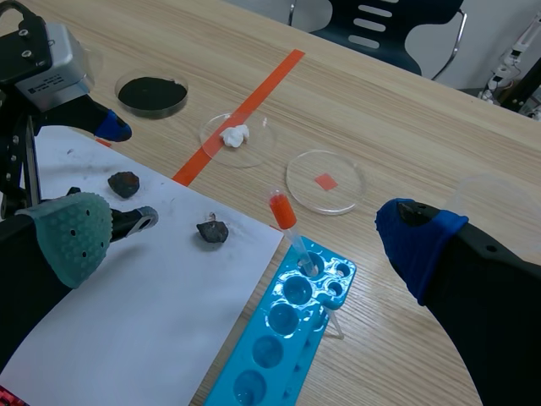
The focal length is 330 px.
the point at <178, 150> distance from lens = 37.6 centimeters
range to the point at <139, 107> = 40.2 centimeters
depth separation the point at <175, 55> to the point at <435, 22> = 55.8 centimeters
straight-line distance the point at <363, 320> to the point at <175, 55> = 43.2 centimeters
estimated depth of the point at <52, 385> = 23.4 centimeters
